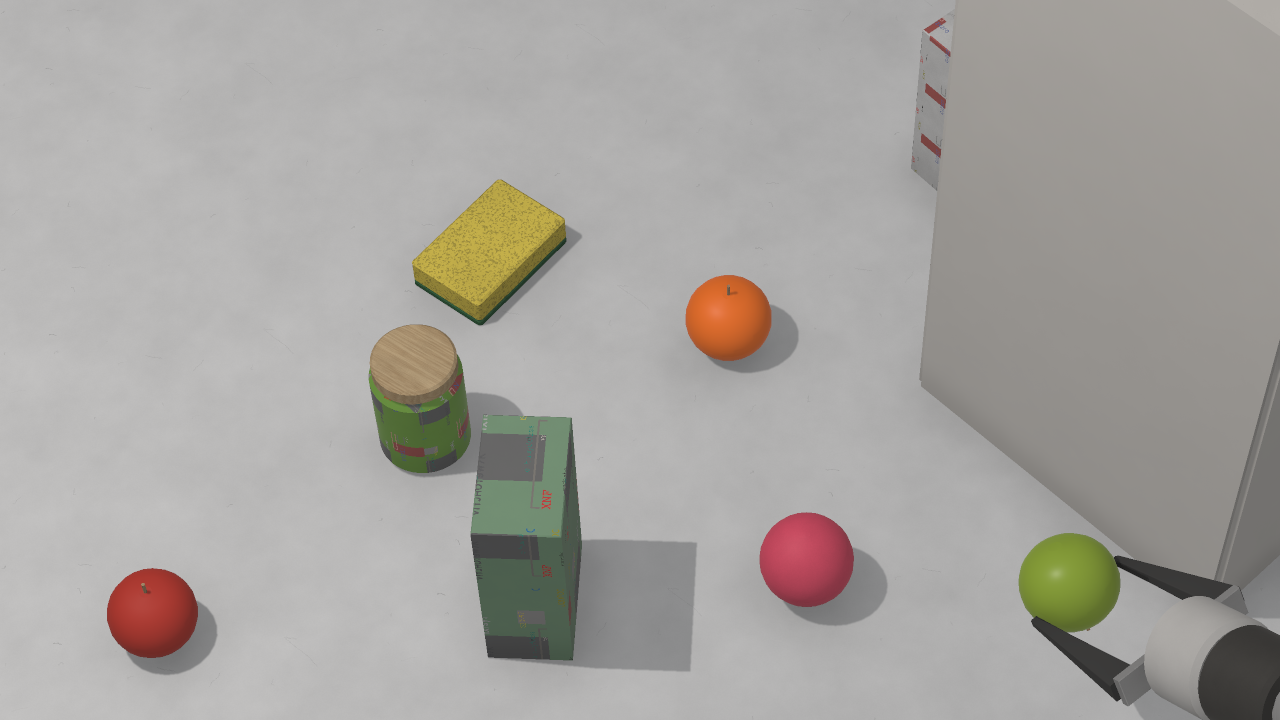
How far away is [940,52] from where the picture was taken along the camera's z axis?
2081mm

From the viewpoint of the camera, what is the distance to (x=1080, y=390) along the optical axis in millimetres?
1920

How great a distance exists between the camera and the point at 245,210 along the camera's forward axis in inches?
87.02

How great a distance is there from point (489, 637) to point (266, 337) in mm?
338

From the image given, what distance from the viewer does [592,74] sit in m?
2.284

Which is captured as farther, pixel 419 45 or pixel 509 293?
pixel 419 45

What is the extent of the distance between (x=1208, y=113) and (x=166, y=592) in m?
0.795

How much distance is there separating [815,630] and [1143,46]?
0.536 m

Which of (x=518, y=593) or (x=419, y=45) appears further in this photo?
(x=419, y=45)

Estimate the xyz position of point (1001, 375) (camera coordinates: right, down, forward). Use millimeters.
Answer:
(258, 11, 1992)

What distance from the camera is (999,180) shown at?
1840mm

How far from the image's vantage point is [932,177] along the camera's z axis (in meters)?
2.196

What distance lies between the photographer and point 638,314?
2.141 metres

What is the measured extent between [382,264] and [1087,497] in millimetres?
577

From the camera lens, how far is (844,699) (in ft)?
6.375

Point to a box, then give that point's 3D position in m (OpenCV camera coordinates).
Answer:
(527, 536), at (-0.074, 0.116, 1.833)

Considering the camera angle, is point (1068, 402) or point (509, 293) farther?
point (509, 293)

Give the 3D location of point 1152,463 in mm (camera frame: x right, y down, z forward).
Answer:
(350, 71, 1905)

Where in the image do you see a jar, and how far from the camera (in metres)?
[419,398], 1.981 metres
